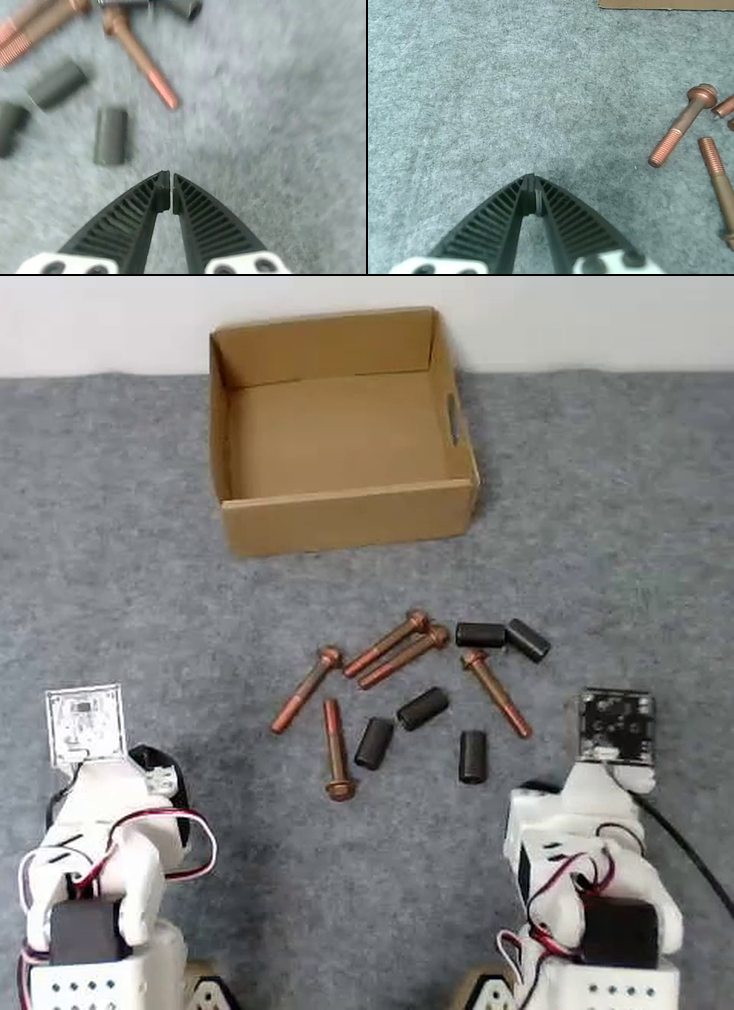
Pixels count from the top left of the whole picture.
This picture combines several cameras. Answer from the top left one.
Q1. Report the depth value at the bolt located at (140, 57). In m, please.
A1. 0.166 m

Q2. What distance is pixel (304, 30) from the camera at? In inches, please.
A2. 7.0 in

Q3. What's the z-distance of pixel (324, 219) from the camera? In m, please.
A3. 0.155 m

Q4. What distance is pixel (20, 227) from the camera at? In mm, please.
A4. 158 mm

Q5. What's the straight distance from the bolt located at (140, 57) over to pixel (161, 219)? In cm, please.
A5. 10.3 cm

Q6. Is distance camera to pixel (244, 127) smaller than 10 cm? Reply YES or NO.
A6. NO

